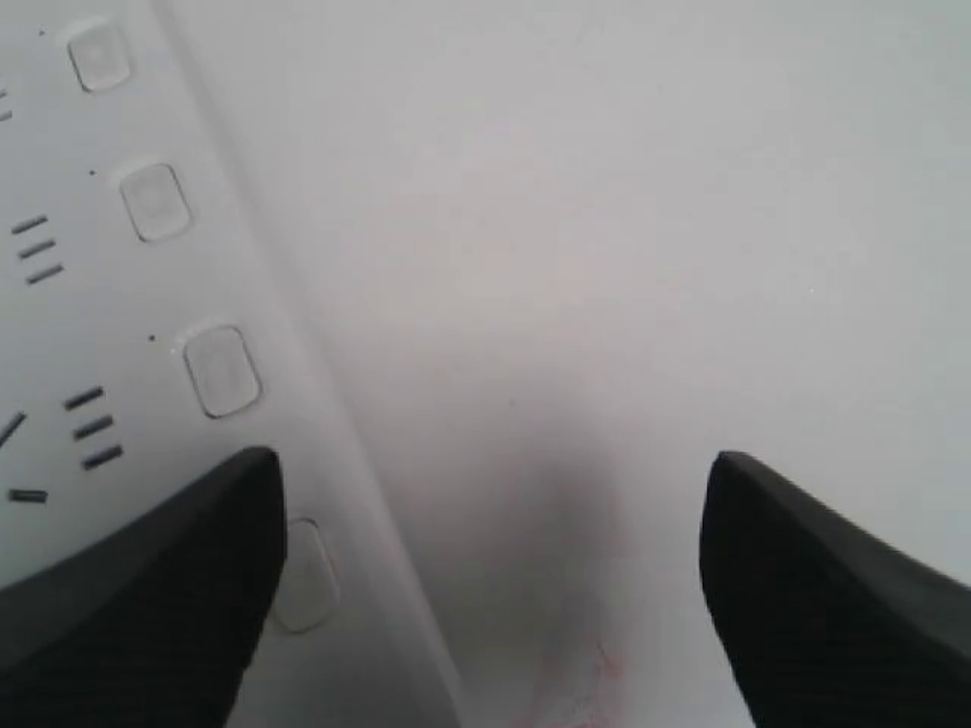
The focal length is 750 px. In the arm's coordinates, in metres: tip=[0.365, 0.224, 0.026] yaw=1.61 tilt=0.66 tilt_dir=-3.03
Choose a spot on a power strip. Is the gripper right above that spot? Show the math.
Power strip: at (157, 355)
Spot straight below the gripper: (498, 547)
Offset right in the picture ≈ -0.069 m
Offset up in the picture ≈ 0.036 m
Picture right, in the arm's axes = (cos(yaw), sin(yaw)) = (cos(1.61), sin(1.61)) = (-0.039, 0.999)
Picture up, in the arm's axes = (-sin(yaw), cos(yaw)) = (-0.999, -0.039)
Move = offset right × picture right + offset up × picture up = -0.069 × (-0.039, 0.999) + 0.036 × (-0.999, -0.039) = (-0.033, -0.070) m
Goal = tip + move = (0.365, 0.224) + (-0.033, -0.070) = (0.332, 0.154) m
Length of the move = √((-0.033)² + (-0.070)²) = 0.077 m
Lined up (within 0.02 m)? 0.077 ≥ 0.02, so no
